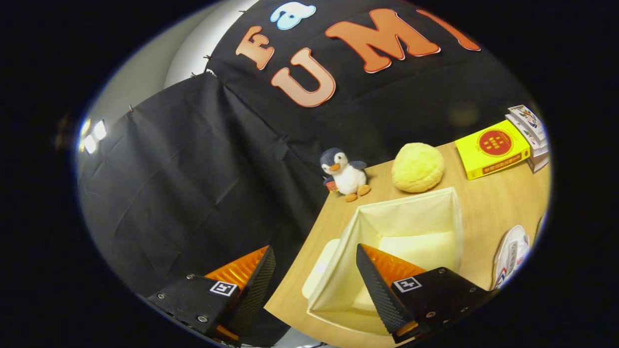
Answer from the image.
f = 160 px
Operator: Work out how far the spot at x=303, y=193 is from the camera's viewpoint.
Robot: about 108.3 cm
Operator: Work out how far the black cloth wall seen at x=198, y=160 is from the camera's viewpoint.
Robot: about 69.7 cm
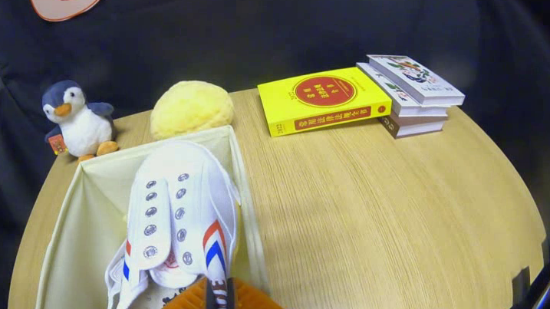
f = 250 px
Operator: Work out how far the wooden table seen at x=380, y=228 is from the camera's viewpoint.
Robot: about 33.2 cm
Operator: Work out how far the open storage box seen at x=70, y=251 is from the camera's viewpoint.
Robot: about 16.9 cm
